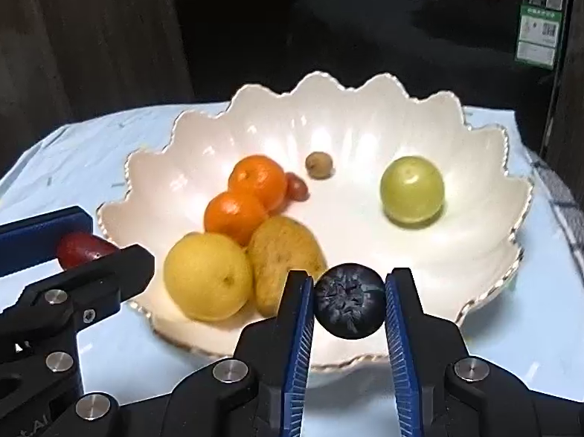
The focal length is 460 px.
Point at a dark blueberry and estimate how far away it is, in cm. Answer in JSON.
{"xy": [350, 293], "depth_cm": 11.6}
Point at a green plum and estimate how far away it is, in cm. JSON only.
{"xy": [413, 185], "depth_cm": 31.6}
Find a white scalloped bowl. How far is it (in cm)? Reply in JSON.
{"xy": [462, 259], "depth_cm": 28.9}
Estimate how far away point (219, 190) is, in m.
0.368
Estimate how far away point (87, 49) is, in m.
0.614
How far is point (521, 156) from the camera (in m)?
0.394
